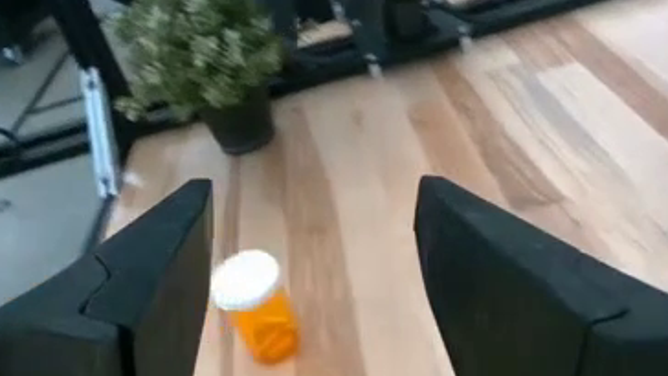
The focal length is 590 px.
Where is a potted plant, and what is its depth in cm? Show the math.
Location: (193, 32)
Endpoints: (129, 49), (281, 49)
Apparent span = 281 - 129 = 152 px
True span: about 14.5 cm
Depth = focal length * true span / apparent span = 590 * 14.5 / 152 = 56.3 cm
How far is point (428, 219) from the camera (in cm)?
9.7
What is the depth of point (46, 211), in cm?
67.8
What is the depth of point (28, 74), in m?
3.835
